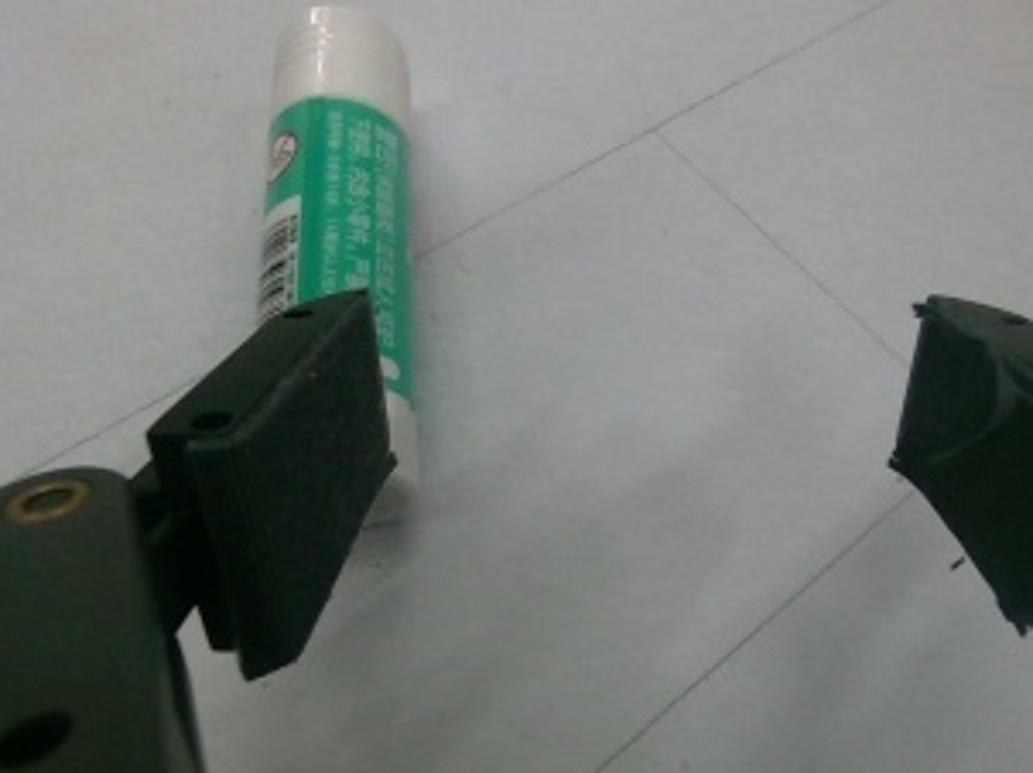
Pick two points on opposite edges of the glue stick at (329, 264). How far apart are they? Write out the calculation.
Real size: about 2.2 cm
Endpoints: (263, 266), (407, 263)
Apparent size = sqrt((407 - 263)^2 + (266 - 263)^2) = 144 px
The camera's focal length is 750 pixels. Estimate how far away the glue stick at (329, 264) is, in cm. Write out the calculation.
Depth = focal length * real size / apparent size = 750 * 2.2 / 144 = 11.5 cm
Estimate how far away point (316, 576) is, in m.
0.084
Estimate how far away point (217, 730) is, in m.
0.110
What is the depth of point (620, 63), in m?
0.174
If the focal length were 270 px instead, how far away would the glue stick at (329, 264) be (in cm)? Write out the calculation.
Depth = focal length * real size / apparent size = 270 * 2.2 / 144 = 4.1 cm
